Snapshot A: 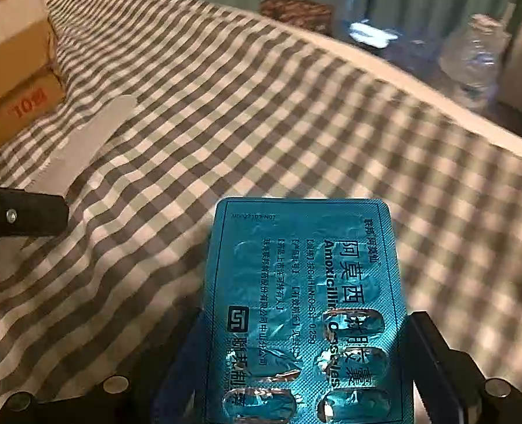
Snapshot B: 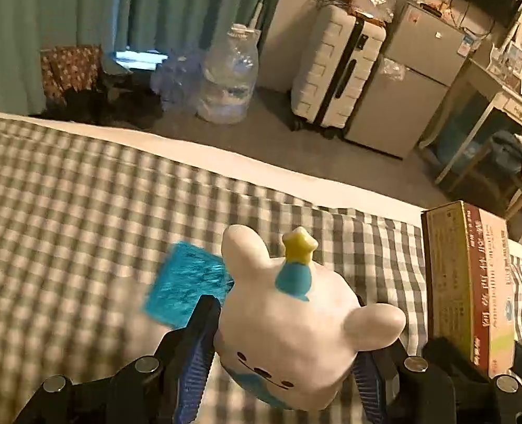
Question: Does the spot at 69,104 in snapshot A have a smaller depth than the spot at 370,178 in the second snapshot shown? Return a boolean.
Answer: true

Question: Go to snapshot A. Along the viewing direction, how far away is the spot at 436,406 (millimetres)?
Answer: 72

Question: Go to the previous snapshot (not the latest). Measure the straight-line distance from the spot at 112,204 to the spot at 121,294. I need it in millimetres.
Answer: 58

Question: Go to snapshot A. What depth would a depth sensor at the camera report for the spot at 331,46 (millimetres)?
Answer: 282

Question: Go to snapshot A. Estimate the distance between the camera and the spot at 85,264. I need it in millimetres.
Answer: 170

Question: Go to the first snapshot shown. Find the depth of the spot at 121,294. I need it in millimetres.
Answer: 159

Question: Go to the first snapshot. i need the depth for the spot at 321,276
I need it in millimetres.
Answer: 117

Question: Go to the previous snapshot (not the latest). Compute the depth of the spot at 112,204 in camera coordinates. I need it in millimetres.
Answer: 192

